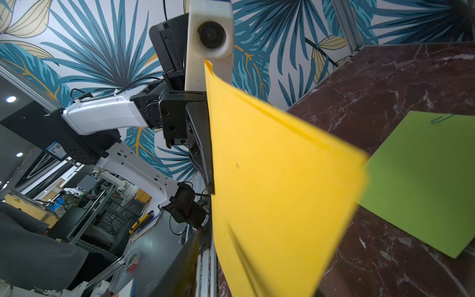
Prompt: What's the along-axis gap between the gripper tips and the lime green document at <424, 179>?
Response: About 0.147 m along the axis.

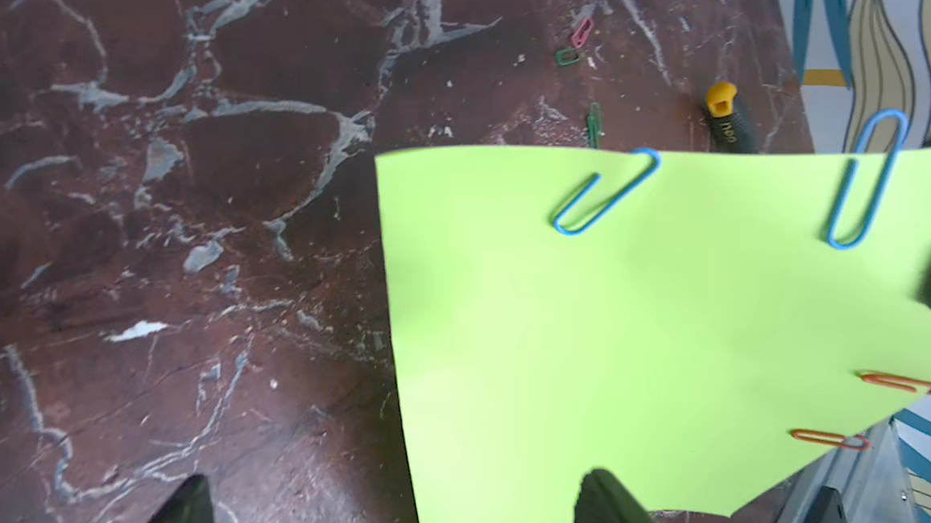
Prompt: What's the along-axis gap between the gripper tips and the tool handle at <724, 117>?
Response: About 0.316 m along the axis.

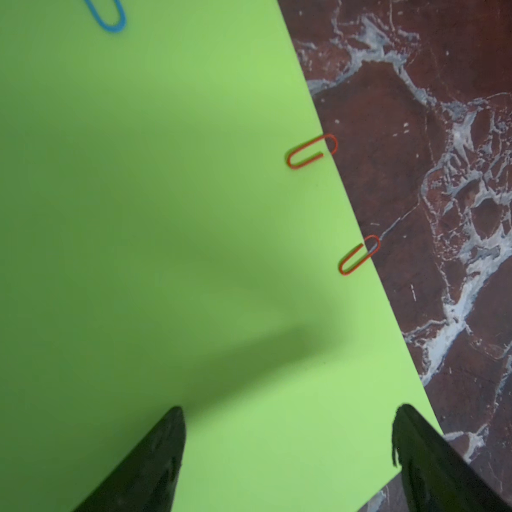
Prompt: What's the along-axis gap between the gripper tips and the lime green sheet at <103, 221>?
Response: About 0.018 m along the axis.

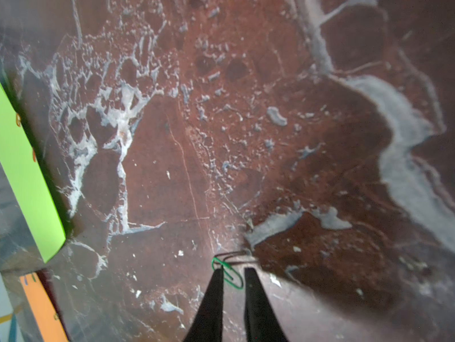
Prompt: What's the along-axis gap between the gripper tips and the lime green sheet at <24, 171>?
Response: About 0.153 m along the axis.

